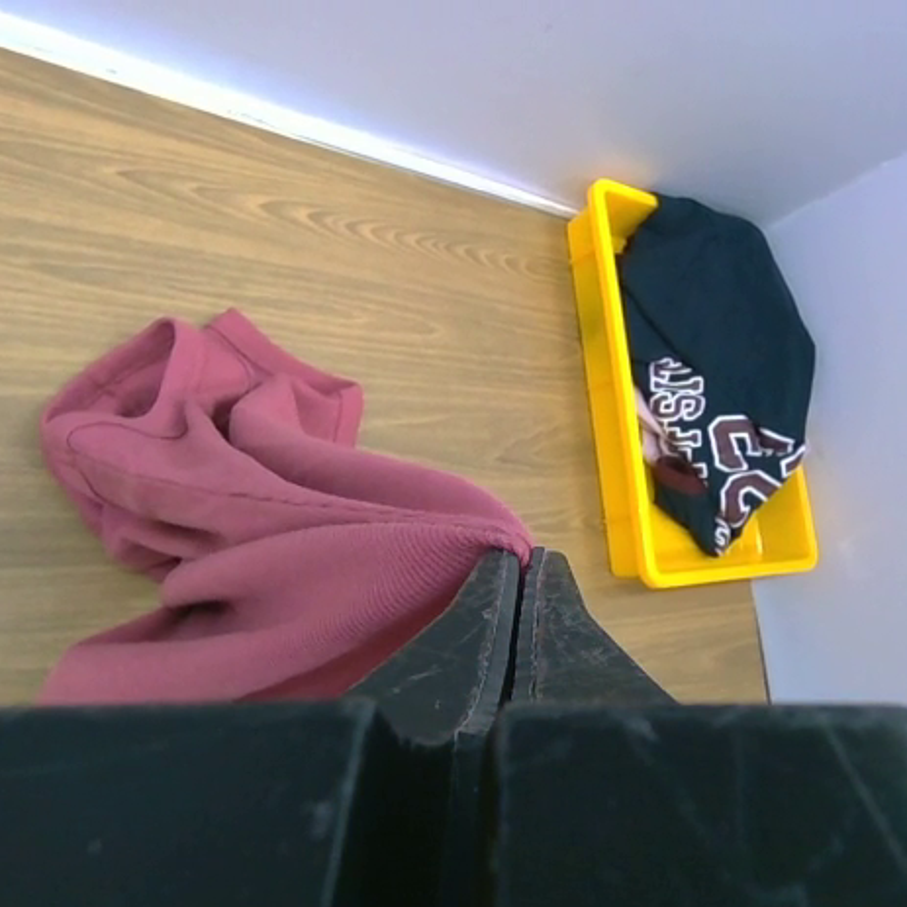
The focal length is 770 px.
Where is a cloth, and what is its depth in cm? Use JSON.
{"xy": [719, 343], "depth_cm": 75.1}
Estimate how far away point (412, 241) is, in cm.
62.9
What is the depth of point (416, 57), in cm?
54.2
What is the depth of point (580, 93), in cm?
59.8
